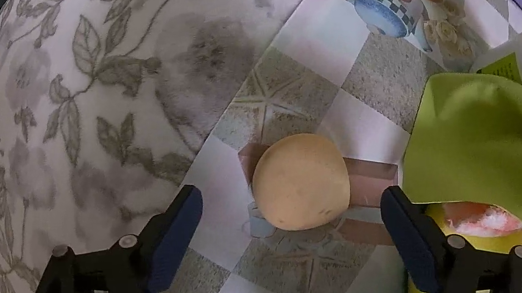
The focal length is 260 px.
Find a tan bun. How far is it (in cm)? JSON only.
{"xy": [302, 182], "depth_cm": 12.2}
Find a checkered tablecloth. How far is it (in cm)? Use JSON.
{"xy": [333, 91], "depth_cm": 15.0}
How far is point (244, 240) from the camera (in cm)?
12.9
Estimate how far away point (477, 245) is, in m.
0.109
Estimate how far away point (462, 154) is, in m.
0.127
